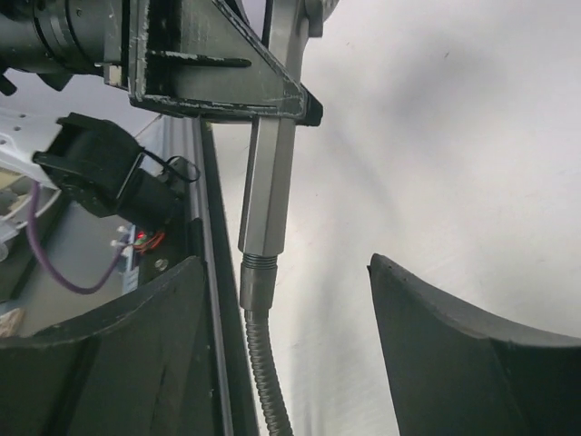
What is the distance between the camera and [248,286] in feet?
0.618

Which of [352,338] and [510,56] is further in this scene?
[510,56]

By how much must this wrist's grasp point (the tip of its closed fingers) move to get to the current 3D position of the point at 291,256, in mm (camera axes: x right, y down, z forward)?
(2, 12, 156)

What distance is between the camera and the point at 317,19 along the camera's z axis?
0.584 ft

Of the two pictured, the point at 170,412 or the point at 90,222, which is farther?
the point at 90,222

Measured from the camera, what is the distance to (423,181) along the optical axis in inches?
10.58

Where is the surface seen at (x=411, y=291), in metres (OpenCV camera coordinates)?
(0.035, 0.020, 0.101)

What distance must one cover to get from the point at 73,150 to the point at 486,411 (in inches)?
15.29

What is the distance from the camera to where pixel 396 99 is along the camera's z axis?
330mm

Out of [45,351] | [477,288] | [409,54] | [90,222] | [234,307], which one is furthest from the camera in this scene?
[90,222]

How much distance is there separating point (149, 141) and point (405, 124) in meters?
0.487

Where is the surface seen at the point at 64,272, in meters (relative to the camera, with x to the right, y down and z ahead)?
(-0.361, 0.078, 0.558)

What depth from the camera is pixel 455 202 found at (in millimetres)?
245

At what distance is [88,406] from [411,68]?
1.194 ft

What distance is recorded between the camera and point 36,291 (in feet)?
1.918

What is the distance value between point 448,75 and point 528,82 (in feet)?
0.218

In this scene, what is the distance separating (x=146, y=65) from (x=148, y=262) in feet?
0.960

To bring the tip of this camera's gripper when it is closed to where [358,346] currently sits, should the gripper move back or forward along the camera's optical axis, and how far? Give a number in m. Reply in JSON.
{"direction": "forward", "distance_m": 0.083}

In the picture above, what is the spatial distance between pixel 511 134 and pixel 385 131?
0.102m

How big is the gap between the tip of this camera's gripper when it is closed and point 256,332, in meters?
0.061

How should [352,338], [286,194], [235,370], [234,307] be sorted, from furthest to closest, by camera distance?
1. [234,307]
2. [235,370]
3. [352,338]
4. [286,194]

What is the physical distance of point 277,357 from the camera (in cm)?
26.3

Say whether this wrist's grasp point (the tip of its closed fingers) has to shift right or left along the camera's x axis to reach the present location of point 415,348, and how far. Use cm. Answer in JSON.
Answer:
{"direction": "right", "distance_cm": 3.5}

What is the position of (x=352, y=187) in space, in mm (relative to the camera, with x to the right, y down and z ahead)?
(53, -30, 306)

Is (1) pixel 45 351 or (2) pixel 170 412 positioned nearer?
(1) pixel 45 351

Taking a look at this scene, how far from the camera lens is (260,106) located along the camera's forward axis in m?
0.170

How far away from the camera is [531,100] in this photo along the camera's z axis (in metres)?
0.251
